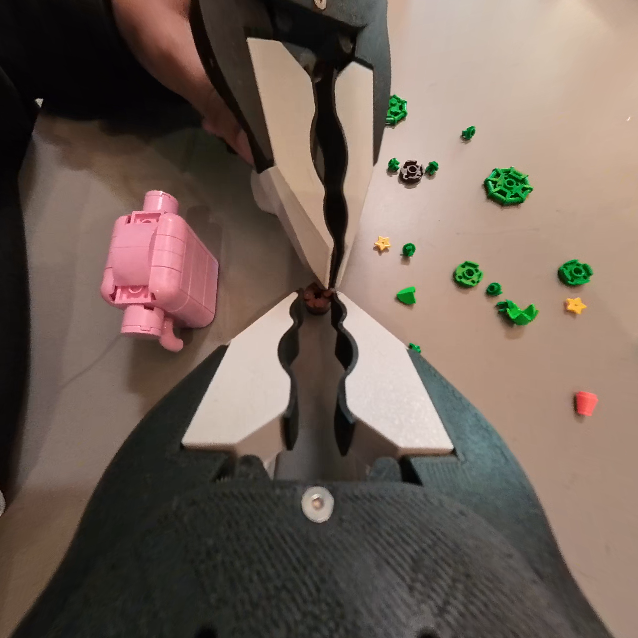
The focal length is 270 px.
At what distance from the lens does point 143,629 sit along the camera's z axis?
0.121 ft

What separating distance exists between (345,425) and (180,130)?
0.247 metres

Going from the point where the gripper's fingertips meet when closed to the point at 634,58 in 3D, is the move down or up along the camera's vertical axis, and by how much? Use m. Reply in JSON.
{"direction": "up", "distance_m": 0.190}

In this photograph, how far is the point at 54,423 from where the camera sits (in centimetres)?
15.0

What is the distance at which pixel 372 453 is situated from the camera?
7.0cm

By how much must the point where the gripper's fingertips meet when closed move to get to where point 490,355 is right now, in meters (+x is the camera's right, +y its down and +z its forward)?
(0.097, 0.035, -0.001)

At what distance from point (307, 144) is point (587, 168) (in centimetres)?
20.4

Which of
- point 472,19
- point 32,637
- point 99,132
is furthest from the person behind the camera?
point 472,19

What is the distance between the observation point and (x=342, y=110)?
0.121 m

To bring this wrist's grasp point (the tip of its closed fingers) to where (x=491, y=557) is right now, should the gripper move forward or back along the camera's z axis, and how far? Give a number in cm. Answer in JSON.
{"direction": "back", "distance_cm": 10.9}

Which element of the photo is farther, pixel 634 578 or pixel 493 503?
pixel 634 578

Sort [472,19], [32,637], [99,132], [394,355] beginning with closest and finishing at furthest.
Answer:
[32,637] → [394,355] → [99,132] → [472,19]

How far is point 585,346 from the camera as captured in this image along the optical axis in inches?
5.95

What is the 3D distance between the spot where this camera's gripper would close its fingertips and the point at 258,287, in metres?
0.042

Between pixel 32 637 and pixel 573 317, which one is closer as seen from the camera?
pixel 32 637

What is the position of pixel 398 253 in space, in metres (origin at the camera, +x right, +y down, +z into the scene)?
(0.051, -0.042, 0.172)

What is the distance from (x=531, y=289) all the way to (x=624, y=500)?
0.370 ft

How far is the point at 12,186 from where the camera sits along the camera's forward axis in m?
0.194

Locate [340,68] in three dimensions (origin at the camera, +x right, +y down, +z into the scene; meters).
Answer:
(0.010, -0.115, 0.123)

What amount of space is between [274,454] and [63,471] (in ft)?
0.484

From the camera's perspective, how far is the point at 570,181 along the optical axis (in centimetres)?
18.2

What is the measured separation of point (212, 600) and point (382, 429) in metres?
0.044

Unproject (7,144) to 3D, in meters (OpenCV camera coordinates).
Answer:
(-0.226, -0.126, 0.194)

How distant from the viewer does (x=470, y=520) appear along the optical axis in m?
0.048

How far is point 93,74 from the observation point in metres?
0.193

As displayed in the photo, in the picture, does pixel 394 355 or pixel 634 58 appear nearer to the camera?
pixel 394 355

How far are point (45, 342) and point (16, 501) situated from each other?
0.085 meters
